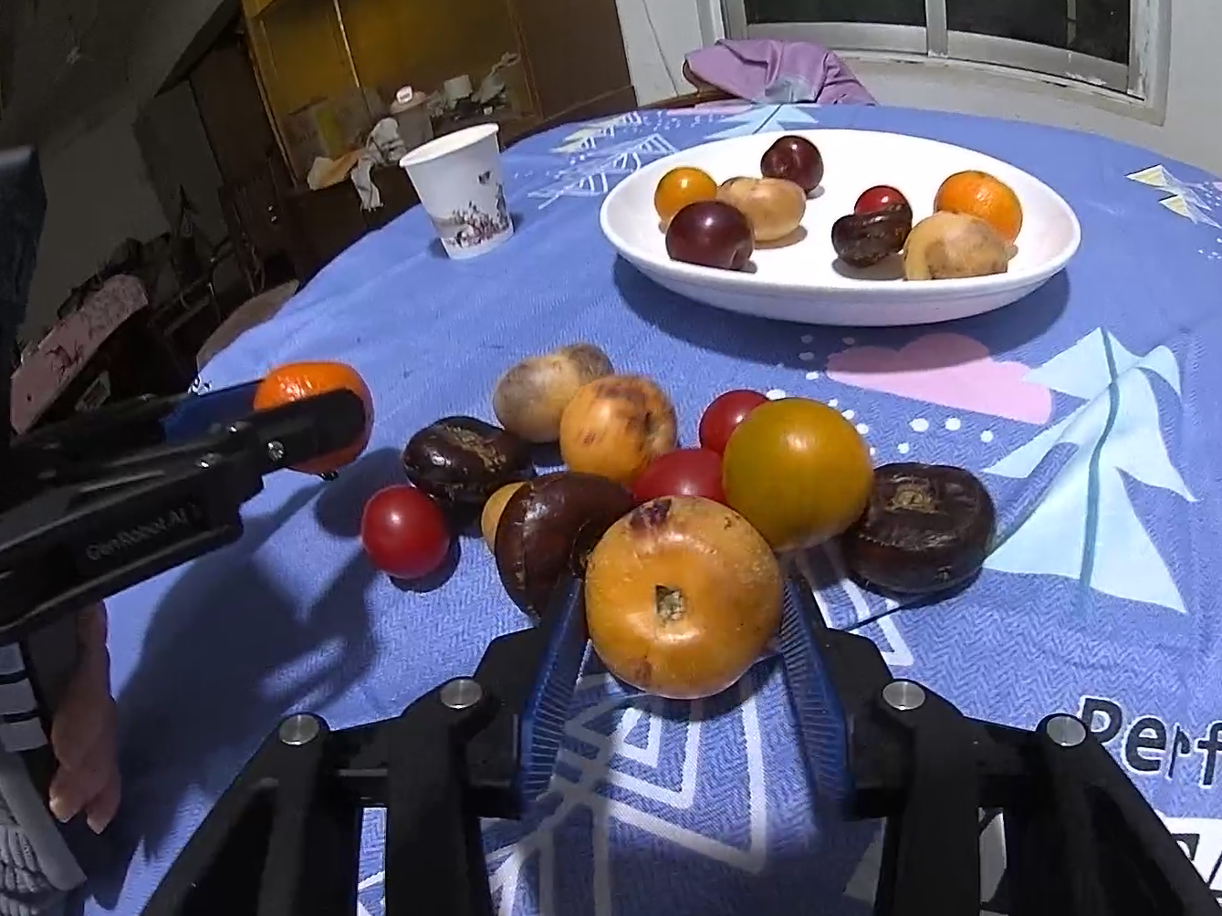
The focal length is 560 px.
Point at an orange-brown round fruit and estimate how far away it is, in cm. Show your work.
Location: (684, 583)
Opposite edges: (683, 496), (683, 698)
Span in the image = 698 - 496 = 202 px
True span ≈ 4.3 cm
Depth = focal length * true span / span in the image = 560 * 4.3 / 202 = 11.9 cm
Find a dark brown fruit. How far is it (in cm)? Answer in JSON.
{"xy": [922, 534], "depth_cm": 13.0}
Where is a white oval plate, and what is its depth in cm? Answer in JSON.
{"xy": [796, 283], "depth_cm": 18.8}
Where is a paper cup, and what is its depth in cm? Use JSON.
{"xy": [455, 171], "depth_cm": 31.6}
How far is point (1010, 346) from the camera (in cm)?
20.9
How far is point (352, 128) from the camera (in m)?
1.446
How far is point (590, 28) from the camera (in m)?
1.101
